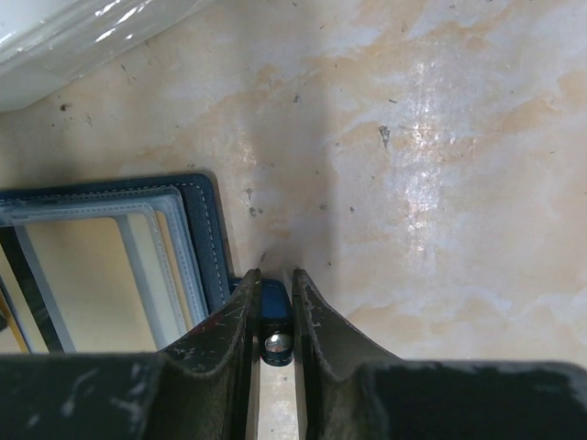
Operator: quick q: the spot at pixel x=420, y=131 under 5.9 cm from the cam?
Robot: no
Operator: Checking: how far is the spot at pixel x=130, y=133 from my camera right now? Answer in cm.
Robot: Looks like 13.6 cm.
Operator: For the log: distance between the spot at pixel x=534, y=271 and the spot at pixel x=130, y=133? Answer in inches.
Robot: About 6.0 in.
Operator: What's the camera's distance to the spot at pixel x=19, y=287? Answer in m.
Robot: Roughly 0.150 m.
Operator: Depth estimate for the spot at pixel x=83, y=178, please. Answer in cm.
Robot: Somewhere near 14.3 cm.
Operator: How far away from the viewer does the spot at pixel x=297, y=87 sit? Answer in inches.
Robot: The depth is 5.0 in.
